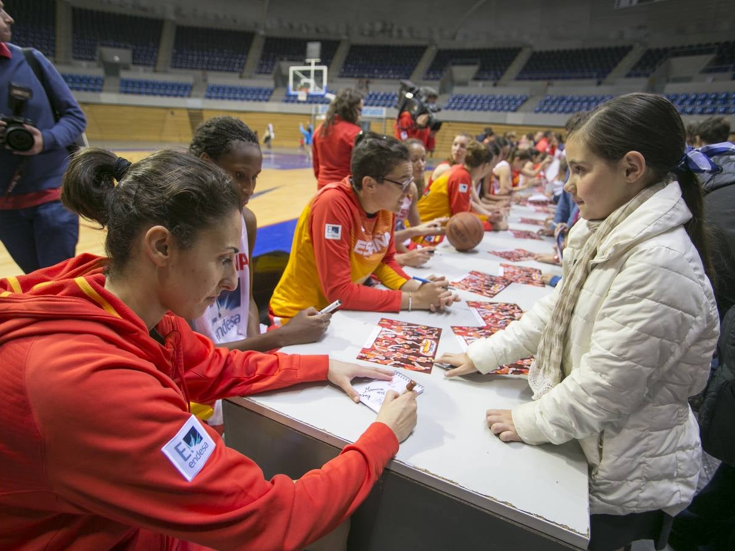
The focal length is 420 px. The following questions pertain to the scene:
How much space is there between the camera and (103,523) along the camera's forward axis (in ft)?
2.62

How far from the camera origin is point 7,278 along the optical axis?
857 mm

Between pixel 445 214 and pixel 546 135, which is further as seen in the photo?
pixel 546 135

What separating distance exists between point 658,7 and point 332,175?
2049 centimetres

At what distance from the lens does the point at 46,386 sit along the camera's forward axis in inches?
25.8

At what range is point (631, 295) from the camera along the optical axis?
1011 millimetres

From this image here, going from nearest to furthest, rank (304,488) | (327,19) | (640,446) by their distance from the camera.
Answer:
(304,488), (640,446), (327,19)

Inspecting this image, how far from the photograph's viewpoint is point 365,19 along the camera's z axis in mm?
23700

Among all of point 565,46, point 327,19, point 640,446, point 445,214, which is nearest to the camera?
point 640,446

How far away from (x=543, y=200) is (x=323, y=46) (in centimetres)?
2242

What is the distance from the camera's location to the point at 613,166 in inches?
44.8

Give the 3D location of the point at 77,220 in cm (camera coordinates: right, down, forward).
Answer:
(-153, -29, 219)

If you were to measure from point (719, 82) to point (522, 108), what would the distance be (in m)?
6.81

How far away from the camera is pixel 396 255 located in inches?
111

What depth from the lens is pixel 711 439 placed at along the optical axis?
5.12ft

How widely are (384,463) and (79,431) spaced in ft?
2.16

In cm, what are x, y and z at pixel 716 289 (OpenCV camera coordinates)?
(152, 6, 182)

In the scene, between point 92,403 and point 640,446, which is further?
point 640,446

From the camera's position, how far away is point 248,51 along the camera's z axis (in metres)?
24.5

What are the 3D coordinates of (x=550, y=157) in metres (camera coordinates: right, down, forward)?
(4.01, -2.60, 9.17)

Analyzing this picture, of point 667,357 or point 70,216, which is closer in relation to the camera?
point 667,357

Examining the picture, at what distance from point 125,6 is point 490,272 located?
88.3 ft

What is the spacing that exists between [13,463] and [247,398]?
683 millimetres
